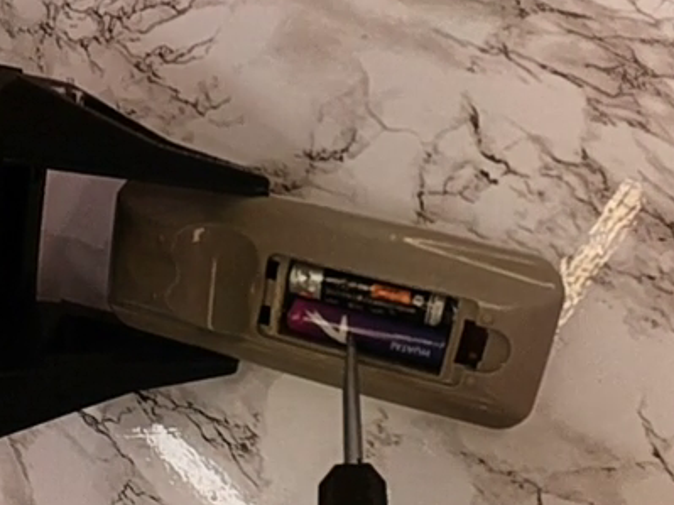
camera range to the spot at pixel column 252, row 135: 204 millimetres
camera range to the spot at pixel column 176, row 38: 226 millimetres
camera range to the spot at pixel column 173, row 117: 214 millimetres
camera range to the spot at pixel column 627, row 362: 158 millimetres
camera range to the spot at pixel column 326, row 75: 205 millimetres
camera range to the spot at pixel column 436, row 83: 195 millimetres
